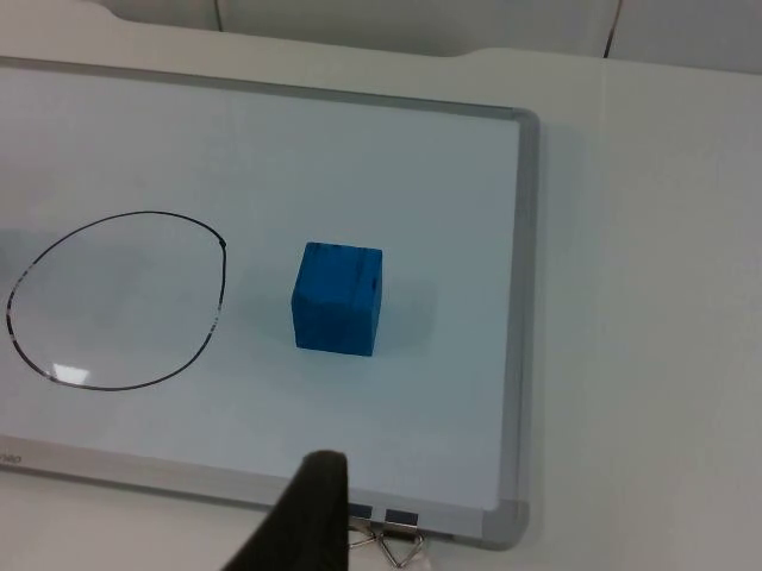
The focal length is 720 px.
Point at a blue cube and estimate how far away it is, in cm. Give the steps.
Position in the image: (337, 290)
Edge pixels: (330, 352), (343, 245)
Span in the image = sqrt((343 - 330)**2 + (352 - 245)**2) = 108 px
Physical span ~ 6.9 cm
Depth = focal length * physical span / span in the image = 720 * 6.9 / 108 = 46.0 cm
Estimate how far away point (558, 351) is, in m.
0.48
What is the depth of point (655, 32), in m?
0.69
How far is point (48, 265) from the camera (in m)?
0.52
